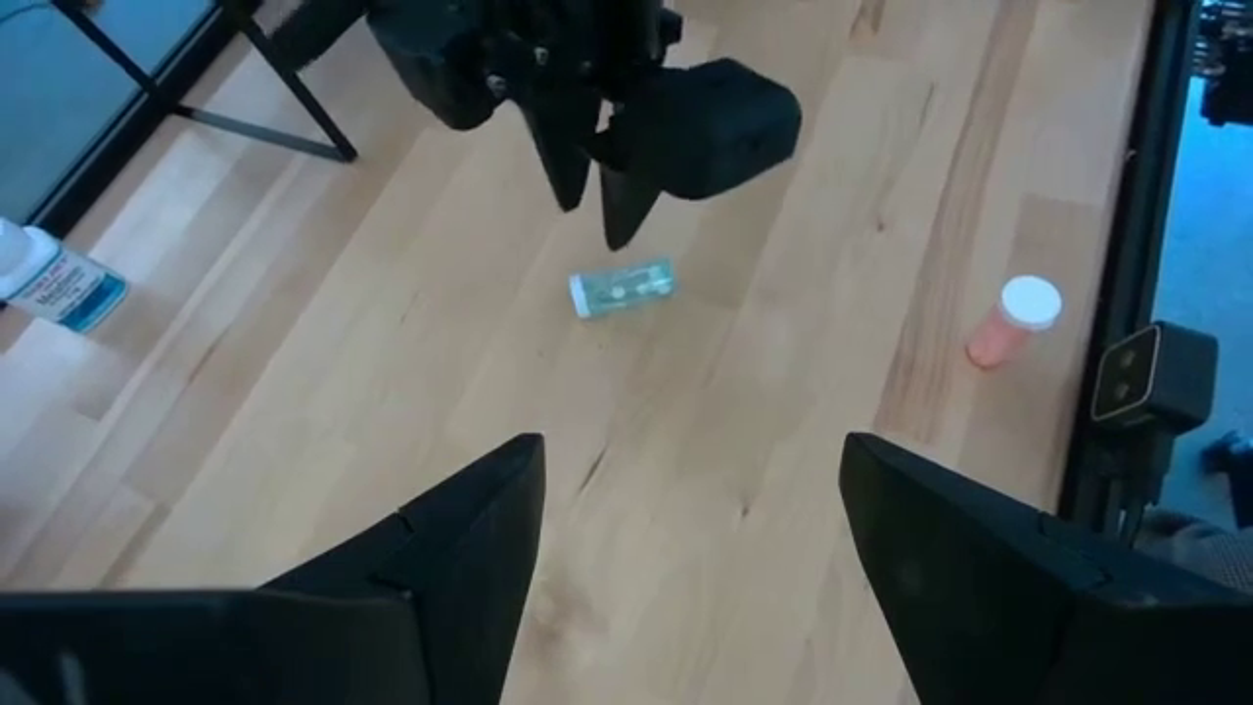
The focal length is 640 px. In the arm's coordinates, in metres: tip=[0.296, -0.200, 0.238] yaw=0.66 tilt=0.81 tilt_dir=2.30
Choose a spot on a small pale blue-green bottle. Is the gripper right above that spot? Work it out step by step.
Small pale blue-green bottle: at (611, 290)
Spot straight below the gripper: (690, 604)
Error right in the picture ≈ -0.043 m
Error up in the picture ≈ 0.188 m
Picture right, in the arm's axes = (cos(yaw), sin(yaw)) = (cos(0.66), sin(0.66)) = (0.790, 0.613)
Picture up, in the arm's axes = (-sin(yaw), cos(yaw)) = (-0.613, 0.790)
Move = error right × picture right + error up × picture up = -0.043 × (0.790, 0.613) + 0.188 × (-0.613, 0.790) = (-0.149, 0.122) m
Goal = tip + move = (0.296, -0.200) + (-0.149, 0.122) = (0.147, -0.078) m
Length of the move = √((-0.149)² + 0.122²) = 0.193 m
Lined up (within 0.02 m)? 0.193 ≥ 0.02, so no
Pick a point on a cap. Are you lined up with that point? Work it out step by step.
Cap: at (1028, 294)
Spot straight below the gripper: (690, 604)
Error right in the picture ≈ 0.169 m
Error up in the picture ≈ 0.132 m
Picture right, in the arm's axes = (cos(yaw), sin(yaw)) = (cos(0.66), sin(0.66)) = (0.790, 0.613)
Picture up, in the arm's axes = (-sin(yaw), cos(yaw)) = (-0.613, 0.790)
Move = error right × picture right + error up × picture up = 0.169 × (0.790, 0.613) + 0.132 × (-0.613, 0.790) = (0.053, 0.208) m
Goal = tip + move = (0.296, -0.200) + (0.053, 0.208) = (0.349, 0.008) m
Length of the move = √(0.053² + 0.208²) = 0.215 m
Lined up (within 0.02 m)? 0.215 ≥ 0.02, so no
